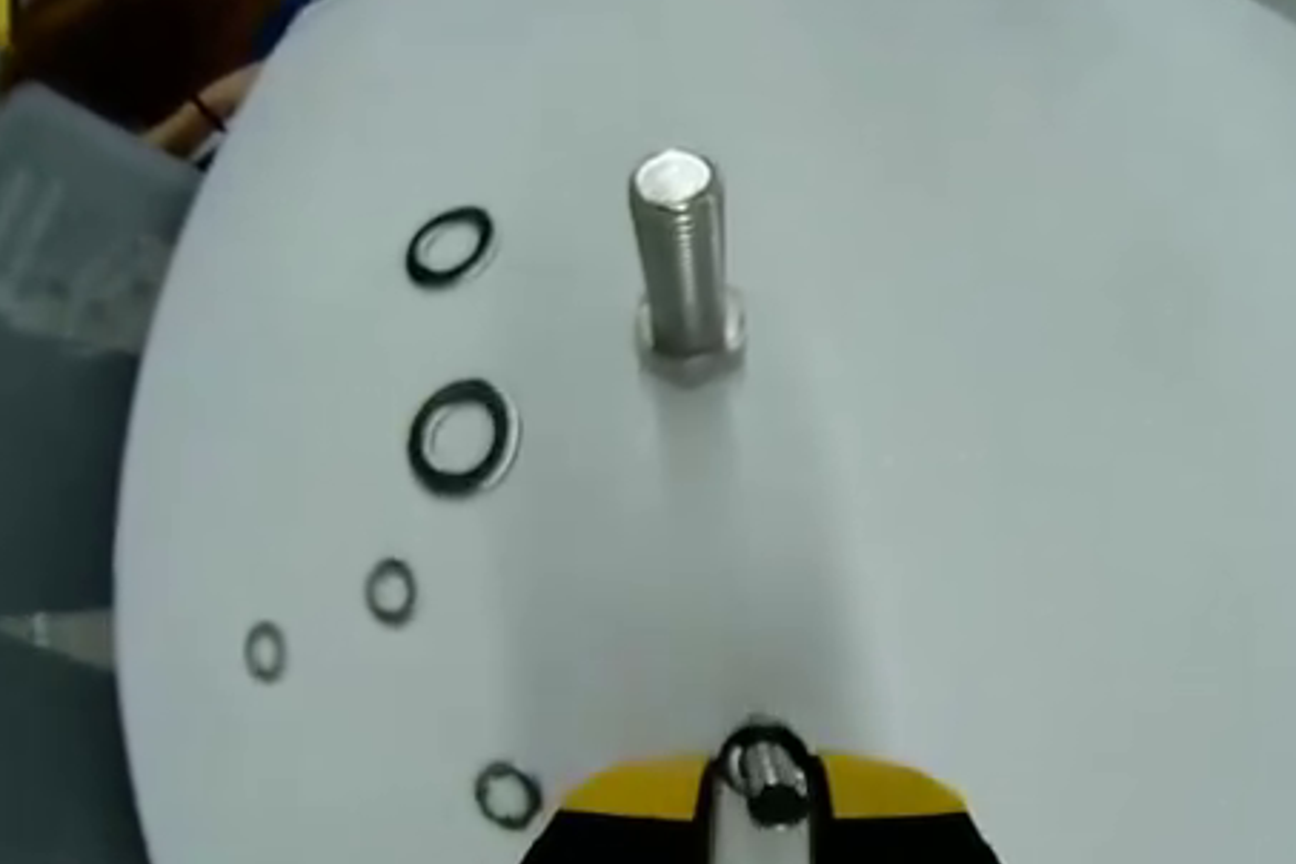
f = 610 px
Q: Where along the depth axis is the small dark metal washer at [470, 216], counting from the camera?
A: Looks like 185 mm.
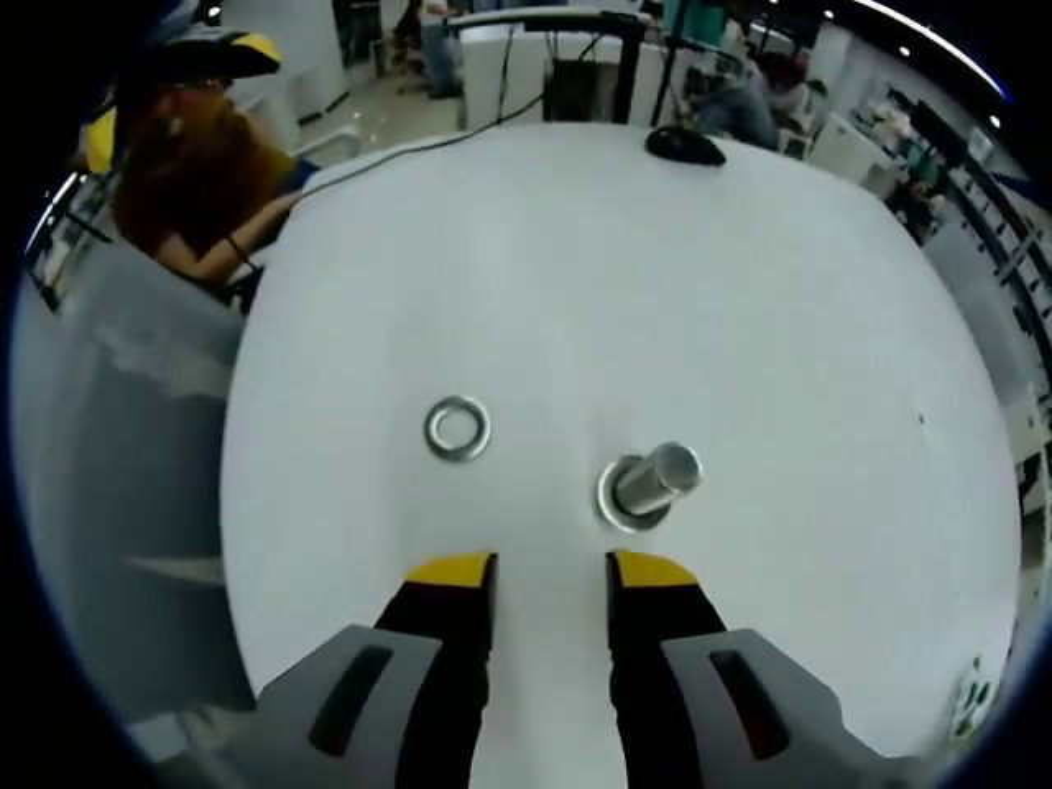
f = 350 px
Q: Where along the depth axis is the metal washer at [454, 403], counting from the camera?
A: Looks like 183 mm.
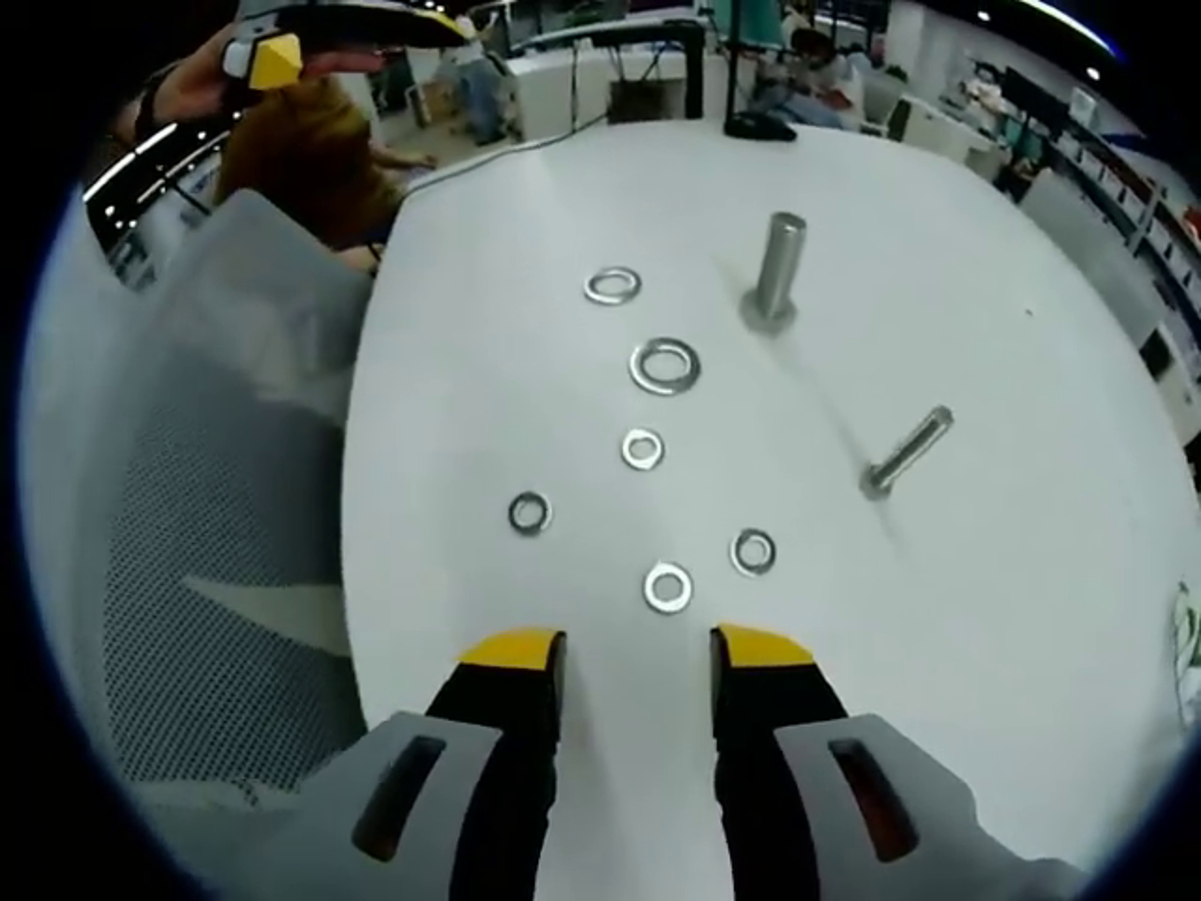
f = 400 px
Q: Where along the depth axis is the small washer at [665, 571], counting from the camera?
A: Looks like 148 mm.
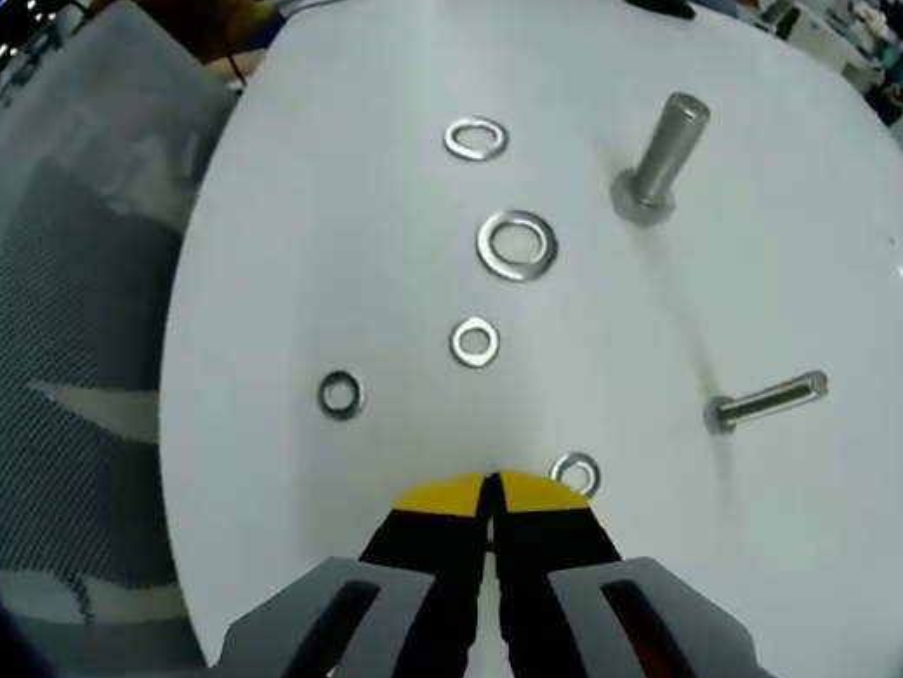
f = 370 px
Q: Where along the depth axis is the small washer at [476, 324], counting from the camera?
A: Looks like 144 mm.
